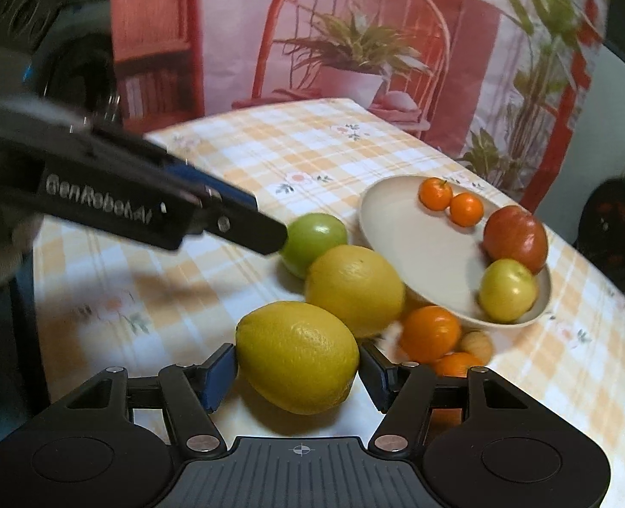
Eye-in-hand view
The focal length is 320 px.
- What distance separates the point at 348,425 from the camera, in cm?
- Somewhere near 16.0 cm.
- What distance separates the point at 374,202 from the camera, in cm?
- Somewhere near 29.5 cm.
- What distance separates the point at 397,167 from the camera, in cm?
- Somewhere near 39.6 cm.
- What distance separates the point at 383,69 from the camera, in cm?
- Somewhere near 60.3 cm.
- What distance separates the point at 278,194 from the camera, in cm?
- Somewhere near 31.6 cm.
